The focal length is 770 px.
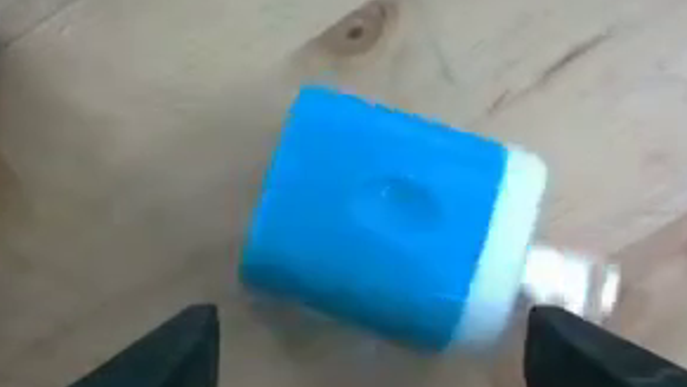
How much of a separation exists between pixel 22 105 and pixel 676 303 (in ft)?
0.536

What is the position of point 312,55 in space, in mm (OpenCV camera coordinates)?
(-8, -35, 194)

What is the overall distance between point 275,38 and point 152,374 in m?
0.129

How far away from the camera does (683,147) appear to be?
0.648ft

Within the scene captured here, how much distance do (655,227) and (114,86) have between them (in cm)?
13.7

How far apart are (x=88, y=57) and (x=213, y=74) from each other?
31 mm

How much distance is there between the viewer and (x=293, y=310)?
0.588ft

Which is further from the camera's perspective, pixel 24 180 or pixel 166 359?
pixel 24 180

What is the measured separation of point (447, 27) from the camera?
0.200 m

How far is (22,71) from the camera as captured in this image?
183 mm

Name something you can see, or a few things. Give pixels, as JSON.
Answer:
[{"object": "small blue-and-white plug", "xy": [400, 222]}]

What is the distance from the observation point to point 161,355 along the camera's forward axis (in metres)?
0.085

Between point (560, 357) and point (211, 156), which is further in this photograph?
point (211, 156)

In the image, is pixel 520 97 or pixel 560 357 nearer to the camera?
pixel 560 357

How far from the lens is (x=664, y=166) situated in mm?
195

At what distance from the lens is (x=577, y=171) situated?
0.192 metres

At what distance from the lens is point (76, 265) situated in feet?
0.574

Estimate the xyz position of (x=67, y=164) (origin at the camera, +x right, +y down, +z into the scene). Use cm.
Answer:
(-6.6, -0.7, 18.0)
